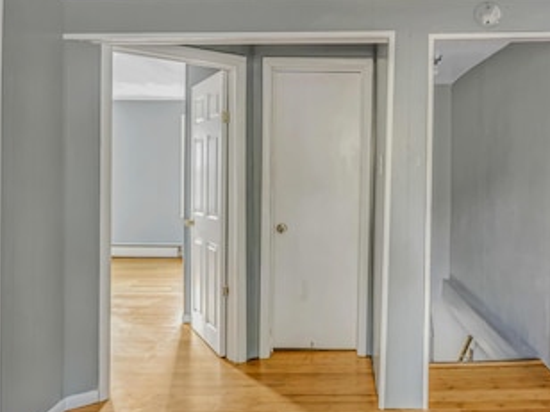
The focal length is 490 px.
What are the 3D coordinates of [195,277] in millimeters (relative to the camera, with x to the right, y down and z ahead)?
(-587, 557, 4037)

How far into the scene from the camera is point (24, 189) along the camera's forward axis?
253cm

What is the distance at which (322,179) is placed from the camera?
136 inches

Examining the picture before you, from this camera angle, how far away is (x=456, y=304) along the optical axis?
5.02 m

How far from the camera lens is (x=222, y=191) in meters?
3.42

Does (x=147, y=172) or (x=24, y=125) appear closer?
(x=24, y=125)

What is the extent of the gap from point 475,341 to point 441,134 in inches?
89.7

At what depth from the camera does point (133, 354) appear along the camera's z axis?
12.2 ft

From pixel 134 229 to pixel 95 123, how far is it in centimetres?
533

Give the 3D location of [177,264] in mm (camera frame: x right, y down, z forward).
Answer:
(-1302, 823, 7285)

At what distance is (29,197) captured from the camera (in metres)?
2.57

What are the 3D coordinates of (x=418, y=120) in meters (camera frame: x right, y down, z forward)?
(0.79, -0.47, 2.55)

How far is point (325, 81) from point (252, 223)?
3.68 feet

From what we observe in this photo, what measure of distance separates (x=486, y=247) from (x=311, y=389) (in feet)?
7.34

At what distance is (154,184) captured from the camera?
8011mm

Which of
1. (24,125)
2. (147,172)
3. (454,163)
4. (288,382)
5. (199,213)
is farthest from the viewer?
(147,172)

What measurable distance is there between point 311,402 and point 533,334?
1719mm

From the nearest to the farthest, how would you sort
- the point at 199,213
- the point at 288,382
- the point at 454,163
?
the point at 288,382 → the point at 199,213 → the point at 454,163

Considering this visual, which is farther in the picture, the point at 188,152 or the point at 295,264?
the point at 188,152

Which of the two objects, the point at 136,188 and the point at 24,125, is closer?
the point at 24,125

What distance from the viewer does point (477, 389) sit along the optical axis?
9.15 feet

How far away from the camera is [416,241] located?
260 centimetres

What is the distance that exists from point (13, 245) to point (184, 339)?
179 centimetres
